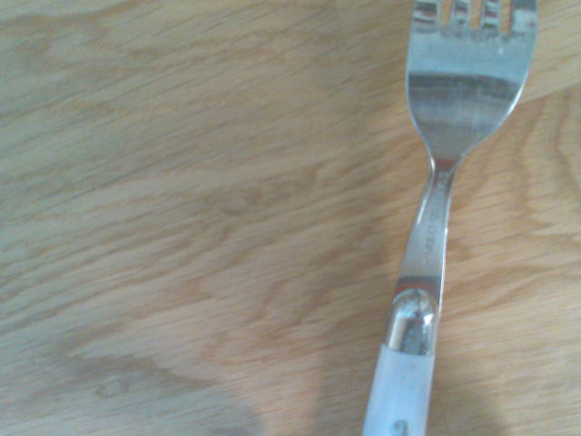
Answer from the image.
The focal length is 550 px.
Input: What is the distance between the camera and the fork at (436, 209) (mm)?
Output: 130 mm, roughly.
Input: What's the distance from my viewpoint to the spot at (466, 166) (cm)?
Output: Roughly 14 cm from the viewpoint.
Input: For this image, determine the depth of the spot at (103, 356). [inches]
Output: Looks like 6 in.
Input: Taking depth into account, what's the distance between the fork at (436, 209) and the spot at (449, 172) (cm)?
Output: Best guess: 1 cm.
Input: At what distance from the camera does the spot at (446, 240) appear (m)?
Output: Roughly 0.13 m.
